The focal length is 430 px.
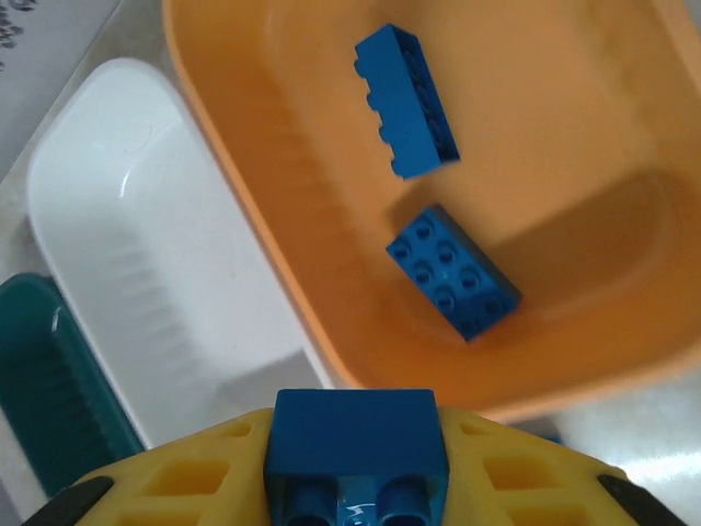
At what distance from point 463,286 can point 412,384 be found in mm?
53

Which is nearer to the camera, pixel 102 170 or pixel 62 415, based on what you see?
pixel 102 170

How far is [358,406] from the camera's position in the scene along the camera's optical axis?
0.08 meters

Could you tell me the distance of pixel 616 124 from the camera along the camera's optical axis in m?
0.18

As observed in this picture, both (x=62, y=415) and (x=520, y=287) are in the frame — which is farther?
(x=62, y=415)

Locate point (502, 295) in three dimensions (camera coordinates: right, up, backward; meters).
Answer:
(0.070, -0.013, -0.199)

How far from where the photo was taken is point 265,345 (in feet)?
0.98

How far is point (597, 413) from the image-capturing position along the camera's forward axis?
0.708 ft

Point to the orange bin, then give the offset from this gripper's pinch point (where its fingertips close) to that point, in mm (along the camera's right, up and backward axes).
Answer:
[548,110], offset (87, 105, -97)

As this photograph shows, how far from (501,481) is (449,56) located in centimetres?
19.0

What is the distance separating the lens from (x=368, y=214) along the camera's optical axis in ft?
0.79

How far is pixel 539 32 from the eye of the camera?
0.18 meters

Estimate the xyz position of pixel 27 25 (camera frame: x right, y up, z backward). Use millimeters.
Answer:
(-210, 158, -279)

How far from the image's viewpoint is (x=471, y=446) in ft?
0.24

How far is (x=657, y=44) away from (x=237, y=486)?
176mm

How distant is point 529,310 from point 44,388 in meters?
0.42

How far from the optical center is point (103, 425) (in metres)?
0.41

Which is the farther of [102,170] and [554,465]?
[102,170]

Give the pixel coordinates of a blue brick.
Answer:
(356, 433)
